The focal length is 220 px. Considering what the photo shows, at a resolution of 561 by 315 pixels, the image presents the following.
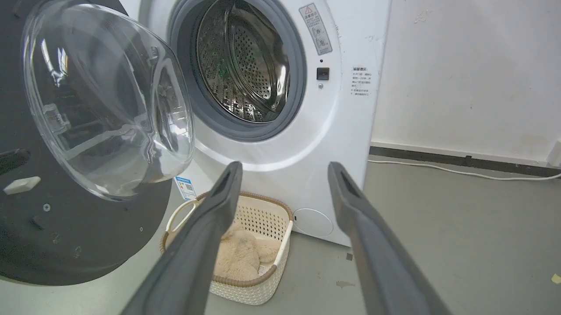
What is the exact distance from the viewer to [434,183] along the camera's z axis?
80.8 centimetres

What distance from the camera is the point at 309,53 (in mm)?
381

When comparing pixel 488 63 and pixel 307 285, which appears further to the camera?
pixel 488 63

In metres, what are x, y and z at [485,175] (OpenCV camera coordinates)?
(0.799, 0.083, 0.807)

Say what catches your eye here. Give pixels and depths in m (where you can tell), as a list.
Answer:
- door (65, 219)
- machine (307, 144): 0.475 m

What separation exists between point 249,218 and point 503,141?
96.0 cm

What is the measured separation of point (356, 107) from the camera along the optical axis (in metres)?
0.379

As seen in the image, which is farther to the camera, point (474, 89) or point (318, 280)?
point (474, 89)

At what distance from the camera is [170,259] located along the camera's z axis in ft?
0.204

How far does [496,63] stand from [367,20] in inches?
27.02

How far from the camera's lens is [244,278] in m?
0.468

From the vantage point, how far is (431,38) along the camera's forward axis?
2.306ft

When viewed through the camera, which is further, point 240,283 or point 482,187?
point 482,187

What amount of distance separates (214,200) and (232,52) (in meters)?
0.688

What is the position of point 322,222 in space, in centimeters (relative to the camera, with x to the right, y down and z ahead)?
(11.5, 18.2, 57.2)

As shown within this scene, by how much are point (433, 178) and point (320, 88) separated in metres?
0.714

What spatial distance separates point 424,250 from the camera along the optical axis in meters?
0.589

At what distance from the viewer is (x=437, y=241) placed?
1.994ft
